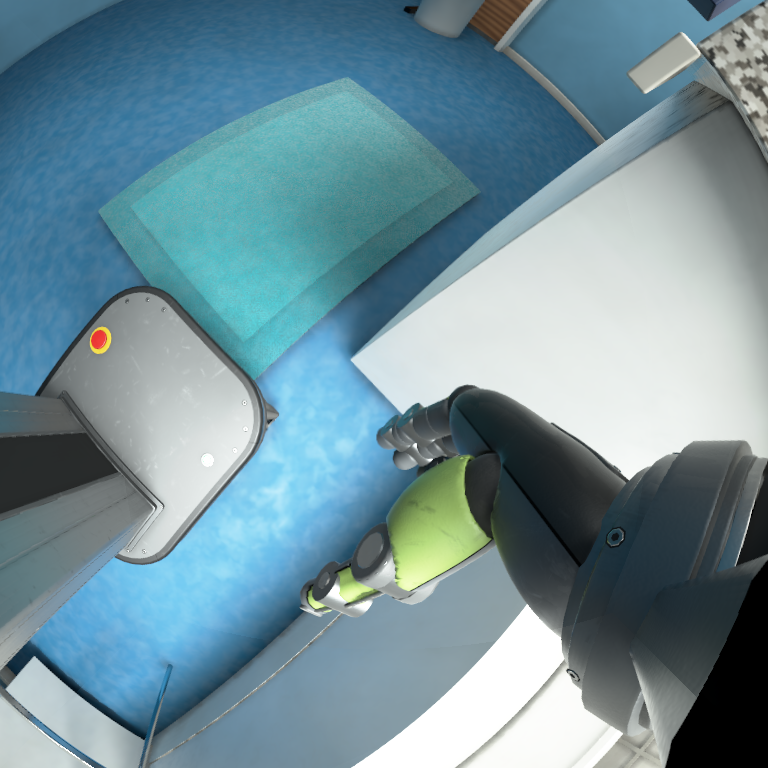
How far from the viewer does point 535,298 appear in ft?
0.879

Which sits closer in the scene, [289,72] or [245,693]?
[245,693]

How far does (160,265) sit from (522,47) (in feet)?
7.996

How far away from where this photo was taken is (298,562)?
734 mm

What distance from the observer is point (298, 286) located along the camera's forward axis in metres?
0.781

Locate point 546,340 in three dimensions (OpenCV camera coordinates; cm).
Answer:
(15.4, -4.1, 29.4)

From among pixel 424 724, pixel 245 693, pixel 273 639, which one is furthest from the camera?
pixel 273 639

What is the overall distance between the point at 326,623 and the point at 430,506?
743mm

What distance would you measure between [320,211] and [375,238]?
6.63 inches

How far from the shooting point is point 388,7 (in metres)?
1.104

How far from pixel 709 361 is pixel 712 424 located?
0.071 meters

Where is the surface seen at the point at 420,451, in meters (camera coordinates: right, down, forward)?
(0.021, 0.039, 0.193)

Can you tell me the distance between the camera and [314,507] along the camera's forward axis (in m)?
0.764

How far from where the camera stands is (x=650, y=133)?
5.70 inches

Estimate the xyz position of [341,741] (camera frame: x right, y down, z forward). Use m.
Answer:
(-0.065, 0.546, 0.305)

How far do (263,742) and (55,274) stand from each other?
1.223m

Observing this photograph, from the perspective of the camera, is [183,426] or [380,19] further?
[380,19]

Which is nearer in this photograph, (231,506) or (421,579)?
(421,579)

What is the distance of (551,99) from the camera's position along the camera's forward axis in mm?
1397

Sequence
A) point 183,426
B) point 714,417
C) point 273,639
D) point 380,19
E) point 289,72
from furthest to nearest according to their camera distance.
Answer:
1. point 380,19
2. point 289,72
3. point 273,639
4. point 183,426
5. point 714,417

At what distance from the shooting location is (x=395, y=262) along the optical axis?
2.952ft

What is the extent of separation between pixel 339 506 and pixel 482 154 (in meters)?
1.334

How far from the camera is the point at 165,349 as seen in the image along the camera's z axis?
0.478 metres
